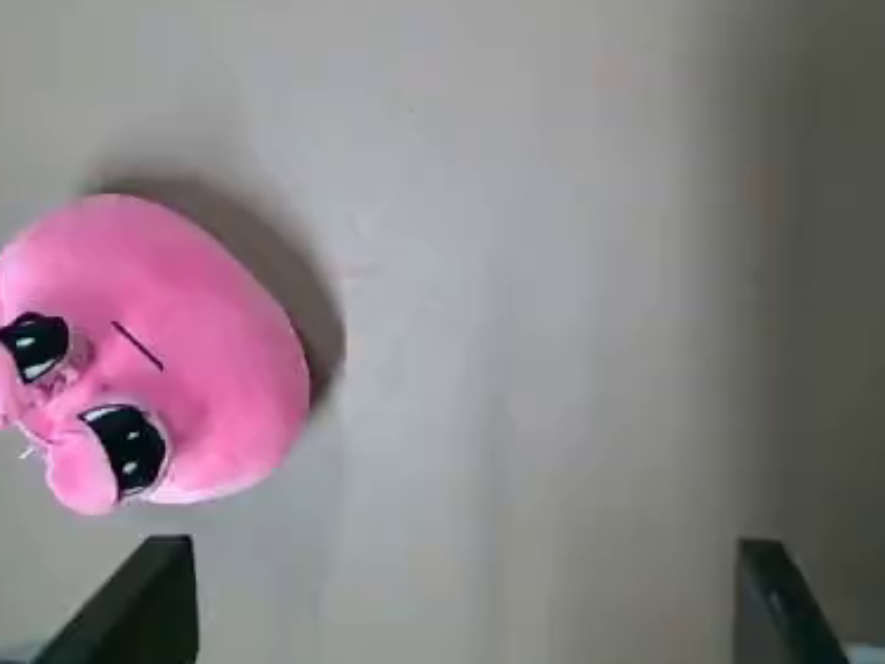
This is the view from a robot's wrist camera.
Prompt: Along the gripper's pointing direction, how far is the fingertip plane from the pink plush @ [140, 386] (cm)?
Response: 30.6 cm.

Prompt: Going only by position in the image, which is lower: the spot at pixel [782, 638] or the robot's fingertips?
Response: The spot at pixel [782, 638].

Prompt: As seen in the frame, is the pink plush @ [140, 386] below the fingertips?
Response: No.

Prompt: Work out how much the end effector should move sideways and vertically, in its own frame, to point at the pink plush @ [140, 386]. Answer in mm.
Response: Left by 193 mm and down by 57 mm.

